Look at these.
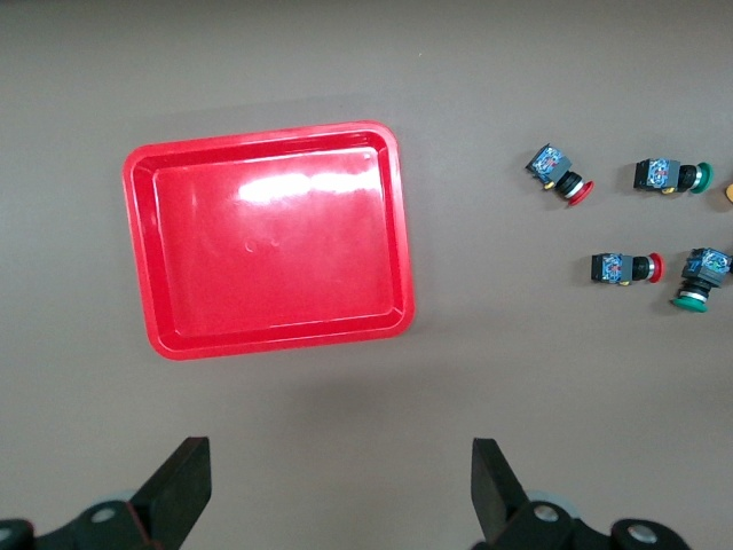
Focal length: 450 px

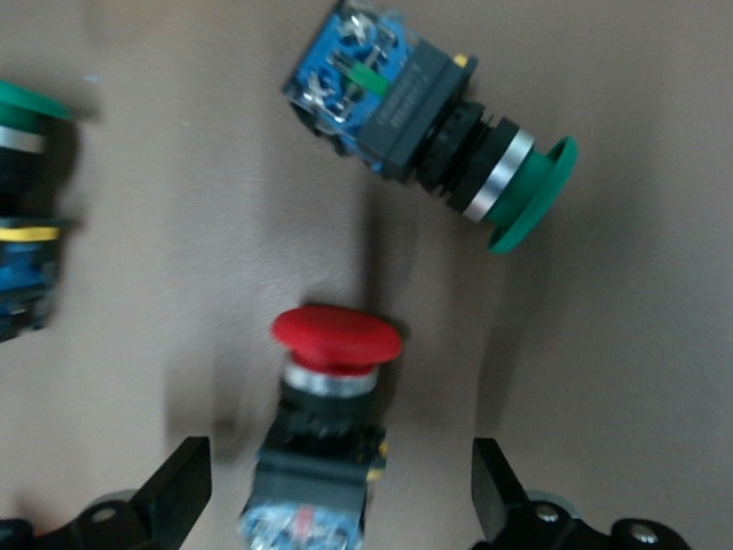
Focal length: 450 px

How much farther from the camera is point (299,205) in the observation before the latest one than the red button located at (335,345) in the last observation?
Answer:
440 millimeters
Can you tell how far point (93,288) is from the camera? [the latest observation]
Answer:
151 millimeters
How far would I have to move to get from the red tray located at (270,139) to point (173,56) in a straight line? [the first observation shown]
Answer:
165 millimeters
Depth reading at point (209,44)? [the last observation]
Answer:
146 millimeters
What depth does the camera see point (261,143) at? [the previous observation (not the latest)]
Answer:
526 millimeters
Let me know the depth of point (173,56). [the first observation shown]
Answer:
540 millimeters
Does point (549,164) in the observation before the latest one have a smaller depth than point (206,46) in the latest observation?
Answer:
no
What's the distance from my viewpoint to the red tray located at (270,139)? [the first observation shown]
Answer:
524 millimeters
